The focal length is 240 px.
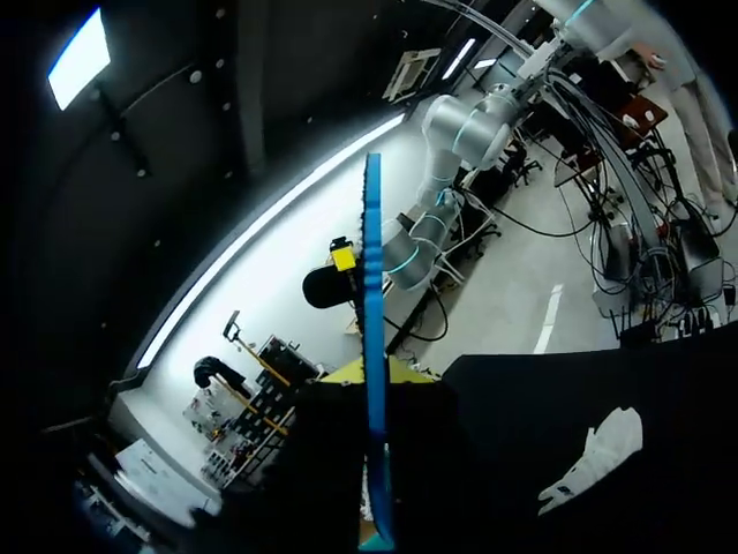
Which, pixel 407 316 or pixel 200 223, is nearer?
pixel 200 223

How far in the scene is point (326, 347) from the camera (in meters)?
2.956

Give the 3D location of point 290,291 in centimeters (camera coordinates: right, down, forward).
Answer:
(-109.3, 26.0, 300.3)

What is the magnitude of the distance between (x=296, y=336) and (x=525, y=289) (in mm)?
2613

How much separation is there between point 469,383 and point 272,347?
248.9 cm

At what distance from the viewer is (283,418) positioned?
218.6 cm

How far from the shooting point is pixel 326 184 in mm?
3517

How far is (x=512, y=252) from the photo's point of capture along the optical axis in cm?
242.4

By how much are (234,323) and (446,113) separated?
7.880 feet

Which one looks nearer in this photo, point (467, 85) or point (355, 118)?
point (355, 118)

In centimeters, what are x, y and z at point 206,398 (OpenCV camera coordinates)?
(-224.8, 170.9, 234.2)

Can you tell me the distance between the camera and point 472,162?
0.451m

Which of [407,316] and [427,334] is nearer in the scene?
[427,334]

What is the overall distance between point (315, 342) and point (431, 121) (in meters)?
2.906

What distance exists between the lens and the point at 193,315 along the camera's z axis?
2570 mm

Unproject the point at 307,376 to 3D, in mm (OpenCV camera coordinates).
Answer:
(-748, 1171, 2447)

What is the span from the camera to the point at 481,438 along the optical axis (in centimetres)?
40.7

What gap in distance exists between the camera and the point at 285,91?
228.0 centimetres

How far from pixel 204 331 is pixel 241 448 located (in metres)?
1.581

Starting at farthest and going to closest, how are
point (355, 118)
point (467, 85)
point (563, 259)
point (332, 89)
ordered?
1. point (467, 85)
2. point (355, 118)
3. point (332, 89)
4. point (563, 259)

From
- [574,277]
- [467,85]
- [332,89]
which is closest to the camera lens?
[574,277]

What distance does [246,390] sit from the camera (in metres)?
2.089

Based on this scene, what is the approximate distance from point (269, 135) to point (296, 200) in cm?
105.8
